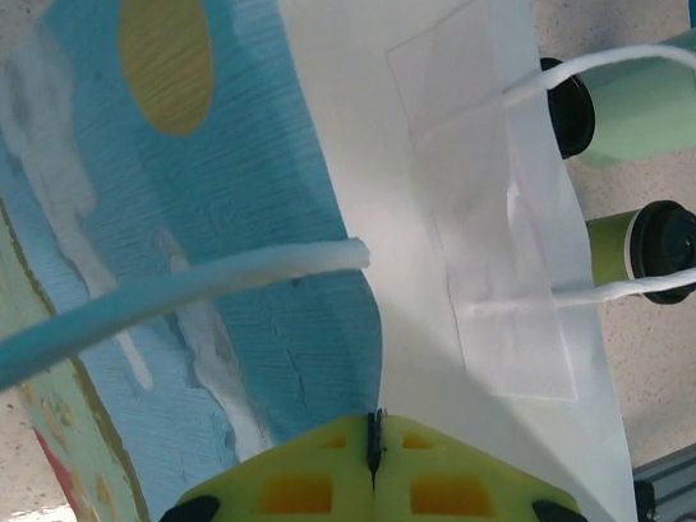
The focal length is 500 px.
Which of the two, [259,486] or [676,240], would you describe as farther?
[676,240]

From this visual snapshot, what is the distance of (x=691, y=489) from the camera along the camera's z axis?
1.965 feet

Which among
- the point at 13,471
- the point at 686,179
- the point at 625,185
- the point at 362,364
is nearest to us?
the point at 362,364

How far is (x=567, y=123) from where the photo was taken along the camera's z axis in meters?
0.450

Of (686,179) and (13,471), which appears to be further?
(686,179)

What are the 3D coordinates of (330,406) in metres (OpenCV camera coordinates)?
(-0.004, 0.030, 0.102)

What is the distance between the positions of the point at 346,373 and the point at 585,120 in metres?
0.438

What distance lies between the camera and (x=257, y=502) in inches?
2.54

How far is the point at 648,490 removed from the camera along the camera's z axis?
543 mm

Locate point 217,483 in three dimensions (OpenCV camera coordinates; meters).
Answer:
(-0.017, 0.030, 0.067)

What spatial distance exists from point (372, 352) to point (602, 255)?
0.402 metres

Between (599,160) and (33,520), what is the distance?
1.848ft

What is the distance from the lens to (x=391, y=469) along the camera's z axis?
69 mm

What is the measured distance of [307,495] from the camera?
0.233 feet

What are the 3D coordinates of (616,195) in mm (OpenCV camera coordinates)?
(305, -74, 550)

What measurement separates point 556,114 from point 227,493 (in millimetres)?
474

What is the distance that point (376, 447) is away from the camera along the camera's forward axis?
76mm

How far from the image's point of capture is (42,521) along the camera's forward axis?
30.1cm

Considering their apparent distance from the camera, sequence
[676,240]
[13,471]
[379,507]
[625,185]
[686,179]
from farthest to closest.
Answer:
[686,179], [625,185], [676,240], [13,471], [379,507]

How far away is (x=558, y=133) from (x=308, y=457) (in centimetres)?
45.3

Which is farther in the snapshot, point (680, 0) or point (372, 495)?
point (680, 0)

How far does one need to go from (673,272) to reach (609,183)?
0.184 metres

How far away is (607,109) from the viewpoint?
1.531 ft
